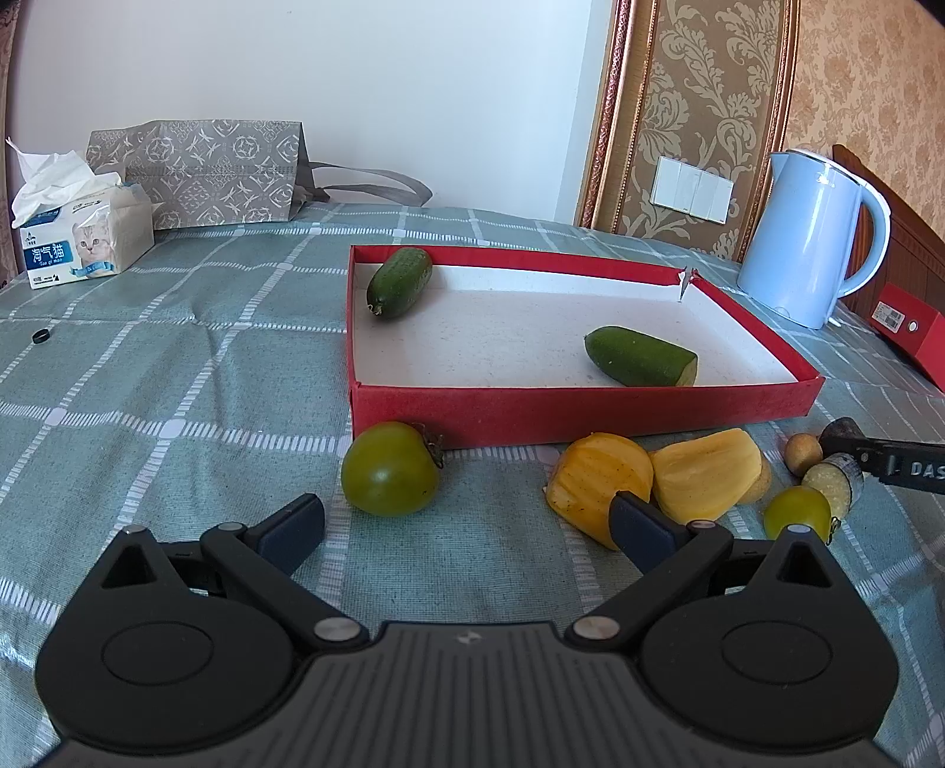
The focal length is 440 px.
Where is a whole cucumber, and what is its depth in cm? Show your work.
Location: (398, 282)
Opposite edges: (380, 266), (418, 299)
Size in the image = sqrt((418 - 380)^2 + (299 - 266)^2) = 50 px
Actual size ≈ 3.3 cm
Depth = focal length * actual size / size in the image = 440 * 3.3 / 50 = 29.0 cm
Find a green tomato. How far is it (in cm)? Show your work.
Location: (389, 468)
Opposite edges: (342, 462), (439, 476)
Size in the image = sqrt((439 - 342)^2 + (476 - 462)^2) = 98 px
Actual size ≈ 3.5 cm
Depth = focal length * actual size / size in the image = 440 * 3.5 / 98 = 15.7 cm
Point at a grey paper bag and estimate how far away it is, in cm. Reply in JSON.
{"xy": [200, 172], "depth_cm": 38.5}
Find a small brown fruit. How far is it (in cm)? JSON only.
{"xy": [803, 453], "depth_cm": 20.2}
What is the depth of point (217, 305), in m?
0.277
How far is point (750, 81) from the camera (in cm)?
53.7
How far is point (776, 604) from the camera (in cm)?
5.6
